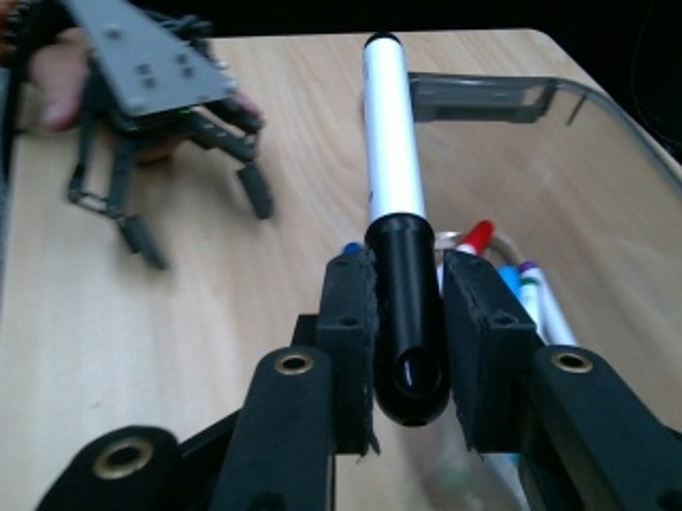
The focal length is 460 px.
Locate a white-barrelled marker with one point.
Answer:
[393, 139]

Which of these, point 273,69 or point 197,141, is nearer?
point 197,141

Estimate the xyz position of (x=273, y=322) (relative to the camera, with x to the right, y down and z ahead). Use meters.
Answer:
(-0.043, 0.044, 0.303)

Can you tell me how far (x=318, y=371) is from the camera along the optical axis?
0.215 feet

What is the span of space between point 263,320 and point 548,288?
0.20 meters

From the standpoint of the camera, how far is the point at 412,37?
0.55m

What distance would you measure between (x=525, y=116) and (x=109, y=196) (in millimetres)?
264

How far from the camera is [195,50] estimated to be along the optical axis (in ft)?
0.85

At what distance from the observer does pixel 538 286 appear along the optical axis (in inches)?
12.63

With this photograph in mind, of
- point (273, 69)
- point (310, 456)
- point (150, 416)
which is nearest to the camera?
point (310, 456)

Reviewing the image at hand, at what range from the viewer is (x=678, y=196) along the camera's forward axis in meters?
0.23

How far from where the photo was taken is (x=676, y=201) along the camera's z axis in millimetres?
234

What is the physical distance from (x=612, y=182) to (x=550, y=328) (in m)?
0.10

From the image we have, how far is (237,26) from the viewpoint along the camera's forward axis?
1.22 metres

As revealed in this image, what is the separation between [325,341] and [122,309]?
262 millimetres

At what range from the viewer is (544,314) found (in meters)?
0.31

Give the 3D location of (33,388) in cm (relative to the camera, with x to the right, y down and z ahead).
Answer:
(-16.8, 7.3, 26.3)

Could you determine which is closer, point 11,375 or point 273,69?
point 11,375
